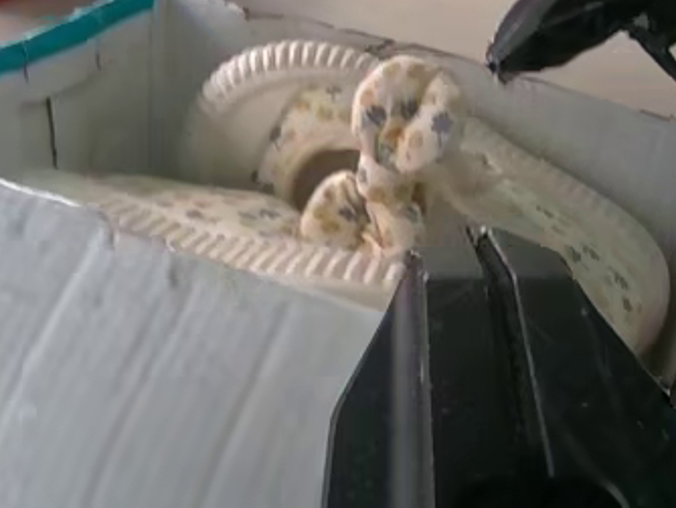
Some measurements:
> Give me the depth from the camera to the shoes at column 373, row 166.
Estimated at 21 cm.
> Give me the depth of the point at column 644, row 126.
Estimated at 24 cm.
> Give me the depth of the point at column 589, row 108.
Estimated at 24 cm.
